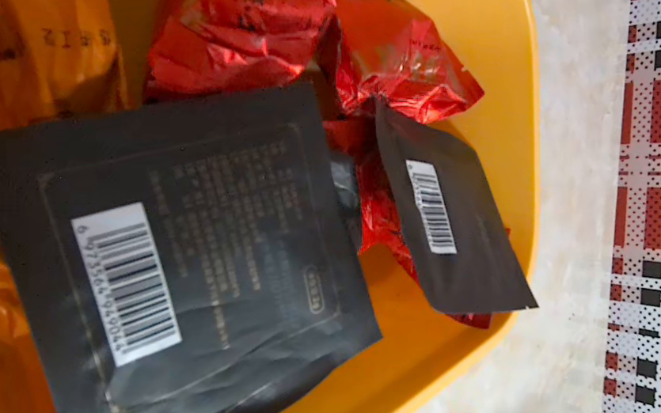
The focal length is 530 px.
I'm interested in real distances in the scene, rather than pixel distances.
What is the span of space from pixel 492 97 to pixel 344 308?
13.4 cm

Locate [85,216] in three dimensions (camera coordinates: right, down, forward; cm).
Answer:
(-5.8, 0.3, 13.4)

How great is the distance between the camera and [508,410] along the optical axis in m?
0.386

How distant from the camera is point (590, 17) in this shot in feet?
1.511

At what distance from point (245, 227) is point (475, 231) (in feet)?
0.355

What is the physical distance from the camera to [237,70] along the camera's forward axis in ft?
0.489

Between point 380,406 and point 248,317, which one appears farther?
point 380,406

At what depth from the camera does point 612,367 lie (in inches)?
24.16

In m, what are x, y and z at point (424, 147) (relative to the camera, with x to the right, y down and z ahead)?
(0.039, -0.022, 0.214)

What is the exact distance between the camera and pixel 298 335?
0.164 meters

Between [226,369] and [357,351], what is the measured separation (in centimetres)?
5.3

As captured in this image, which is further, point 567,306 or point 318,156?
point 567,306

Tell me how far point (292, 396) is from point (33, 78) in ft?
0.355

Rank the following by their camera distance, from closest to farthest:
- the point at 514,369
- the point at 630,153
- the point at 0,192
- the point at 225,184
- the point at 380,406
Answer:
the point at 0,192, the point at 225,184, the point at 380,406, the point at 514,369, the point at 630,153

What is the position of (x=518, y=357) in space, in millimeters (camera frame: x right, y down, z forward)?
(147, 110, 396)

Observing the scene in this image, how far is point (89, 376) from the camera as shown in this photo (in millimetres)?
134

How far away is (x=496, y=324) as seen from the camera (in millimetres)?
231

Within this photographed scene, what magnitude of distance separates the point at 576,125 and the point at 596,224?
109 mm

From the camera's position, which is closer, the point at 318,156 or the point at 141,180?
the point at 141,180

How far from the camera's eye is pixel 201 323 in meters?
0.147

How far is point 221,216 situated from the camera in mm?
151

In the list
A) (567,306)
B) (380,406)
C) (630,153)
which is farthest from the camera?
(630,153)

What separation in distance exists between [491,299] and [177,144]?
0.424ft
